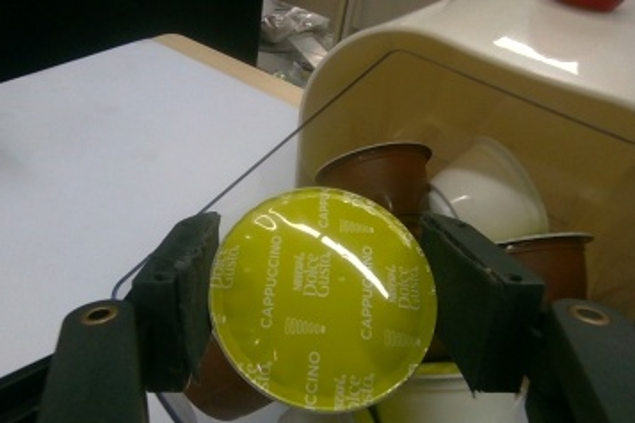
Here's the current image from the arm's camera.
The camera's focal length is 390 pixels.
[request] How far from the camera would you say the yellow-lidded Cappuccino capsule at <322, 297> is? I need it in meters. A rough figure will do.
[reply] Maybe 0.09 m.
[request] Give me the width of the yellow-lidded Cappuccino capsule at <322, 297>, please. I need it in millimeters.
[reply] About 51 mm, judging by the image.
